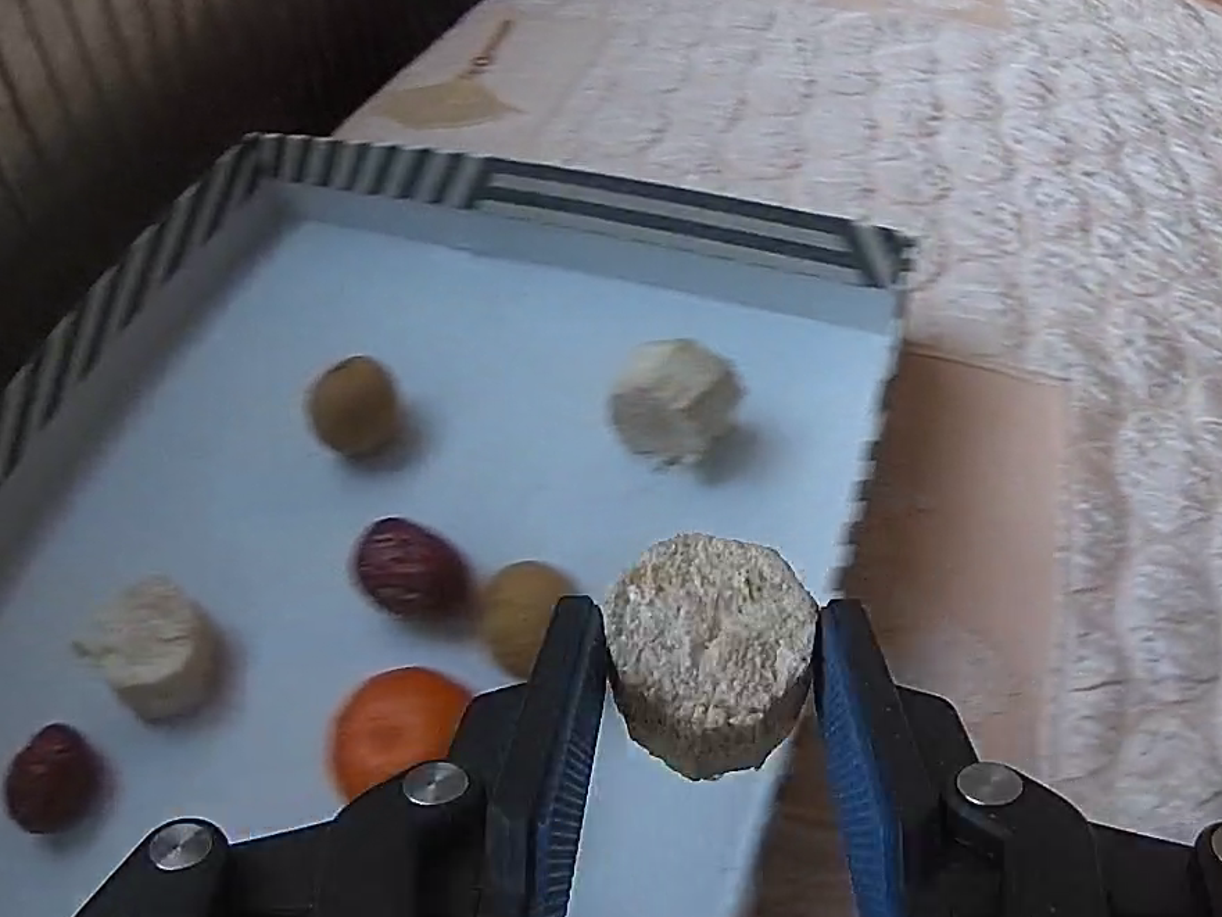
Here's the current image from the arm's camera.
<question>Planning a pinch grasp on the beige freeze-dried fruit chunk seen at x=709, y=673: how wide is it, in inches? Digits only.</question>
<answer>1.0</answer>
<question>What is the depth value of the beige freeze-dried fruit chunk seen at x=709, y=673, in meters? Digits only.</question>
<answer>0.108</answer>
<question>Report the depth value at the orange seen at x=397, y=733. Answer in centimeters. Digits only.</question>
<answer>13.9</answer>
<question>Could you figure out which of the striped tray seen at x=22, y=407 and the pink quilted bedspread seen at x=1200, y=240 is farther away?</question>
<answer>pink quilted bedspread</answer>
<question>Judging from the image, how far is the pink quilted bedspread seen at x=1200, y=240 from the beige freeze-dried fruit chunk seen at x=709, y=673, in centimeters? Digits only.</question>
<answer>27.5</answer>
